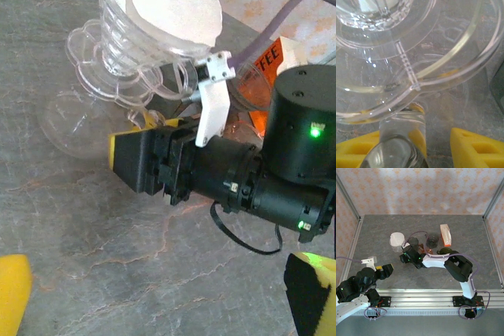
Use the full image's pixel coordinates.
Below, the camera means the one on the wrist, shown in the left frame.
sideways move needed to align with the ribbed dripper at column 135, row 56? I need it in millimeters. Around 16 mm left.
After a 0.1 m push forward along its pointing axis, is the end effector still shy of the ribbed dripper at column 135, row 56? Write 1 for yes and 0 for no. 1
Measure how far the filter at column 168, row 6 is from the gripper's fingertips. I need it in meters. About 0.172 m.
